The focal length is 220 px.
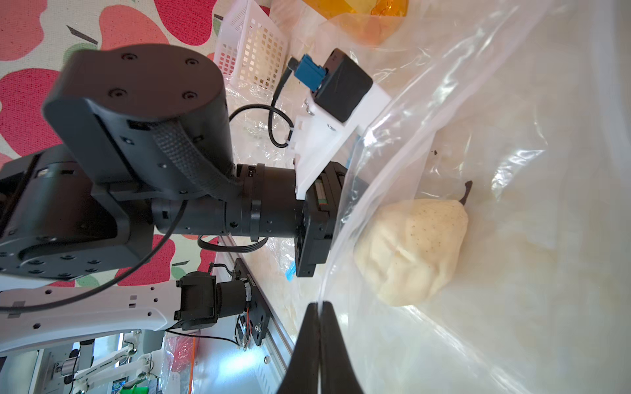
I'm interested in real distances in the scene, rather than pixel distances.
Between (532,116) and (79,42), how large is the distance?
743 millimetres

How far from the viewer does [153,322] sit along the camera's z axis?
1.085 ft

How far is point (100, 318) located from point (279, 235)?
323 mm

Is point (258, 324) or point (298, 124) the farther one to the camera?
point (258, 324)

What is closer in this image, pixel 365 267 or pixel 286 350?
pixel 365 267

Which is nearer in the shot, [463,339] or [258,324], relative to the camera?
[463,339]

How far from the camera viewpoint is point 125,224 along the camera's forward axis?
0.398ft

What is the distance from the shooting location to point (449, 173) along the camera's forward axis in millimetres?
189

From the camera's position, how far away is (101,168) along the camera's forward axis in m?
0.105

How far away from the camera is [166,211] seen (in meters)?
0.138

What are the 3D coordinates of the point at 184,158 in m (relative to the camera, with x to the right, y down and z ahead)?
(-0.060, -0.013, 0.099)

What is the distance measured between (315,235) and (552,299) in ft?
0.489

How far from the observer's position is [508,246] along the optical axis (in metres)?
0.154

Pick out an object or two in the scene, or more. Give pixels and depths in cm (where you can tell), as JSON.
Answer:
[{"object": "clear plastic zip-top bag", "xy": [461, 85]}, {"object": "pale yellow pear", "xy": [413, 248], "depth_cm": 14.4}]

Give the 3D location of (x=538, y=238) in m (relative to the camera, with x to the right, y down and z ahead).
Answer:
(0.143, 0.029, 0.143)

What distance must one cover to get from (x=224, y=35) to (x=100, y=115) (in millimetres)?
606

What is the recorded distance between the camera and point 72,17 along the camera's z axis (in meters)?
0.440

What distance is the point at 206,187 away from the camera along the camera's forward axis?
4.63 inches
